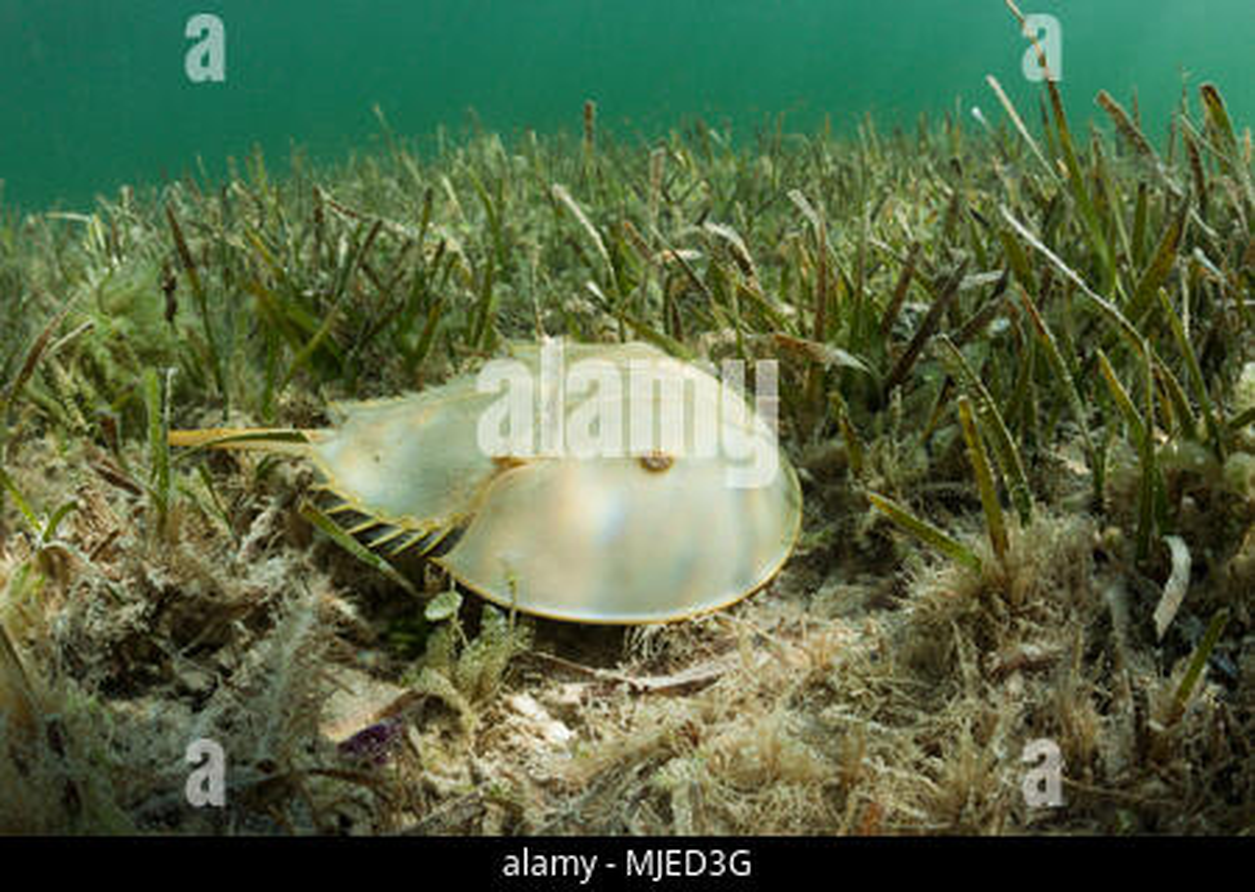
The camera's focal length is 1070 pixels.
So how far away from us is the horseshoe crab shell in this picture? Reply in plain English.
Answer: I'd estimate 54.5 centimeters.
